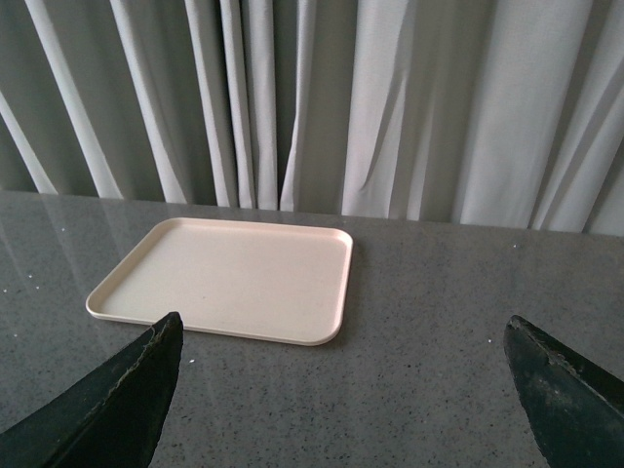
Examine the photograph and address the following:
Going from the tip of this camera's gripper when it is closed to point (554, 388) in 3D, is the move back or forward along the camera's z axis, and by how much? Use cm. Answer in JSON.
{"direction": "back", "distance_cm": 1.9}

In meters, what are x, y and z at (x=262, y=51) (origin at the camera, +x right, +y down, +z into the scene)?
(-0.066, -0.249, 0.514)

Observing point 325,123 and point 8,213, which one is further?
point 8,213

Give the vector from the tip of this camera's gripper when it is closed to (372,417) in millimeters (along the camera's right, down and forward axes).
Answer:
(45, 136, 240)

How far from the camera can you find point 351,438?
325 mm

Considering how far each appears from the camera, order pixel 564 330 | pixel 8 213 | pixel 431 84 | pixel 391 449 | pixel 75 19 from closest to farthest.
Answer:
pixel 391 449, pixel 564 330, pixel 431 84, pixel 75 19, pixel 8 213

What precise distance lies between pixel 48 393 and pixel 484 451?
1.297 ft

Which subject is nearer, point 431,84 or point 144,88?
point 431,84

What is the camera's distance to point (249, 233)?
60.4cm

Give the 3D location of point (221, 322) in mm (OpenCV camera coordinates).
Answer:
(-103, 95, 440)

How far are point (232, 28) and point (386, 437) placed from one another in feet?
1.652

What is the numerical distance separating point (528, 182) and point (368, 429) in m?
0.410

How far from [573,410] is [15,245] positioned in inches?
28.27

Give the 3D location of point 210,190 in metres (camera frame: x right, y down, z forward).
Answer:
(-0.184, -0.086, 0.700)

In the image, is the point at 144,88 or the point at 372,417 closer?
the point at 372,417

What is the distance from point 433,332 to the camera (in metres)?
0.423

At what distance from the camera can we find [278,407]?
0.351 meters

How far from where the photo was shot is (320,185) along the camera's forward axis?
2.127 ft

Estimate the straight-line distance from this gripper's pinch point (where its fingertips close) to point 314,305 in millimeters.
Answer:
366

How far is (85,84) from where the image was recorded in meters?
0.601

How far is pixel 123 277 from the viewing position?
1.683ft

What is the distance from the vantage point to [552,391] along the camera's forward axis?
82 mm

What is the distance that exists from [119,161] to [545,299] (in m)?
0.692

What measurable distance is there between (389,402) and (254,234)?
33.3cm

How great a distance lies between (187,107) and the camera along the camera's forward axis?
621 mm

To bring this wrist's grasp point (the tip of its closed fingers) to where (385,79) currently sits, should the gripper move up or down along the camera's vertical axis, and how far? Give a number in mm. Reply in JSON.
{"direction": "up", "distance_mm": 221}

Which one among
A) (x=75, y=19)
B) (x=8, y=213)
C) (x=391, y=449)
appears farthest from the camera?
(x=8, y=213)
